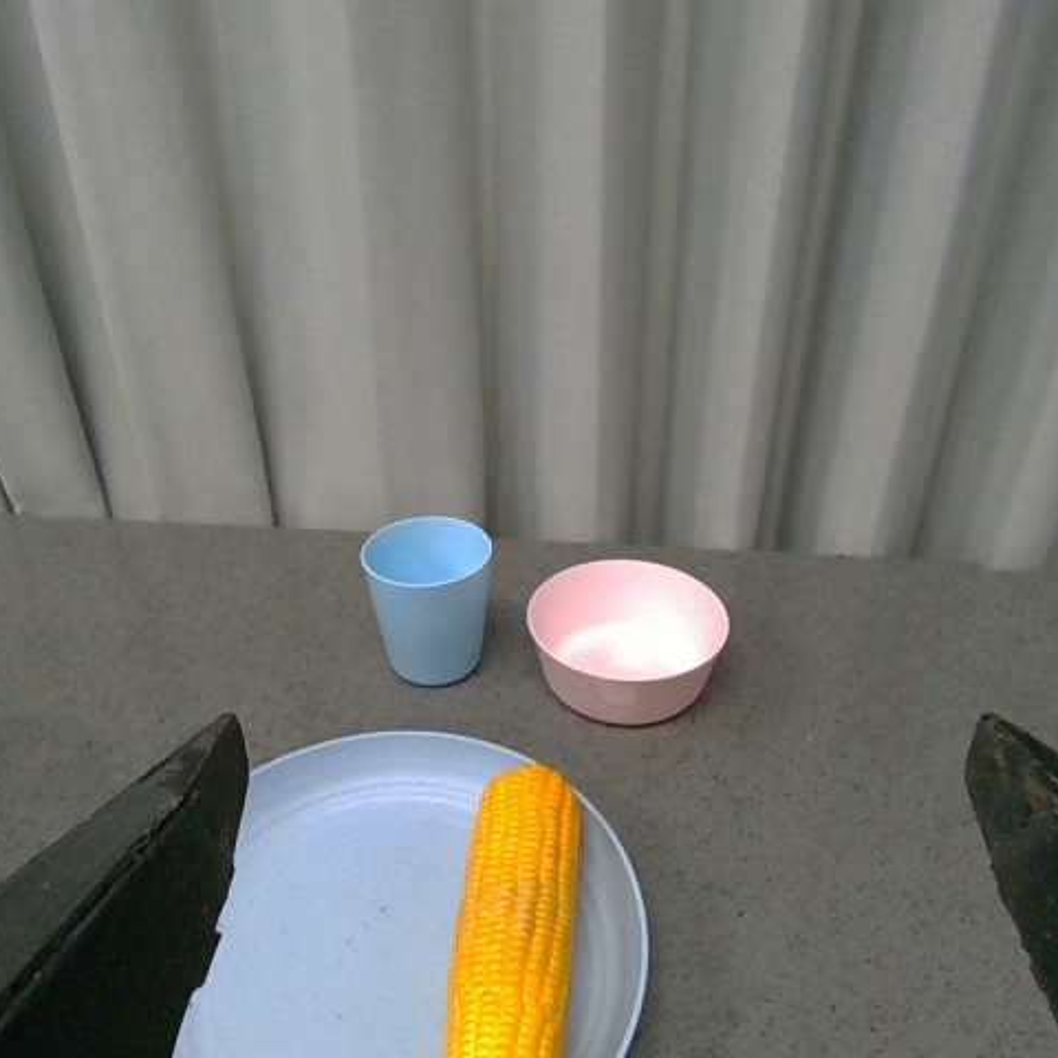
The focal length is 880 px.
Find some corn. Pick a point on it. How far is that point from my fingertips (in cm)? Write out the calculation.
Where the fingertips would meet: pixel (588, 736), depth: about 10.0 cm
Corn: pixel (510, 968), depth: about 32.5 cm
Forward = object depth - fingertip depth = 32.5 - 10.0 = 22.5 cm
Right of the fingertips: about -1.1 cm
Down from the fingertips: about 13.7 cm
Distance = sqrt(forward^2 + right^2 + down^2) = sqrt(22.5^2 + (-1.1)^2 + 13.7^2) = 26.4 cm
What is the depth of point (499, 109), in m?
0.561
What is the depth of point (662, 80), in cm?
54.9
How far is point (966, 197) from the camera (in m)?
0.547
